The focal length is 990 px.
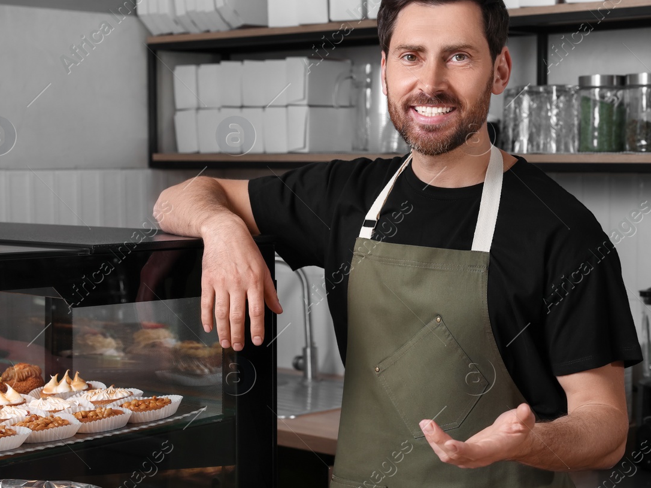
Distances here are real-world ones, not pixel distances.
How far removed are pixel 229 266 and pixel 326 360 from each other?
2.01 metres

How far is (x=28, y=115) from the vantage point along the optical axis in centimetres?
286

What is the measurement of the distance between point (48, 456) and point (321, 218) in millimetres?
693

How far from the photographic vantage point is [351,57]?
309 centimetres

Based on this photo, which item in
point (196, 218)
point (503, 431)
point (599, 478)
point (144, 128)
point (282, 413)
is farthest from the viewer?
point (144, 128)

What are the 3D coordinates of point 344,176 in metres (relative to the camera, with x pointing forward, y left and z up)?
(1.70, -0.03, 0.11)

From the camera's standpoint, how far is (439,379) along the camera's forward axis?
4.82ft

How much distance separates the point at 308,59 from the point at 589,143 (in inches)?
37.1

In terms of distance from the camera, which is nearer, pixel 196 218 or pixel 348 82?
pixel 196 218

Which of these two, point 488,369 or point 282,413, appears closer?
point 488,369

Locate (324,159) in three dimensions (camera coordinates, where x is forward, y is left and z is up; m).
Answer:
(2.83, 0.00, 0.24)

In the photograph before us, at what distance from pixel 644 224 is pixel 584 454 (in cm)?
139

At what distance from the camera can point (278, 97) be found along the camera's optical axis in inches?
118

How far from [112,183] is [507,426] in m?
2.26

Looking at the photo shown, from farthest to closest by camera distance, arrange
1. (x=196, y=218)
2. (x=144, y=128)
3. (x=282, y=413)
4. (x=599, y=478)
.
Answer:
(x=144, y=128), (x=282, y=413), (x=599, y=478), (x=196, y=218)

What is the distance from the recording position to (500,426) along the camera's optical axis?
1.05 metres

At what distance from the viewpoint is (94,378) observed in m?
1.22

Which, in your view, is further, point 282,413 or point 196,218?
point 282,413

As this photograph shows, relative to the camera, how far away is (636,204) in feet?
8.31

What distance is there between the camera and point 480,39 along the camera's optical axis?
1521mm

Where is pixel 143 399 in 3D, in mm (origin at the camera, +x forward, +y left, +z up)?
(1226, 224, -191)

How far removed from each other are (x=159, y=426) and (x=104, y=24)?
2.12 m

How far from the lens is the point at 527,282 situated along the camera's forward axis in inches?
56.6
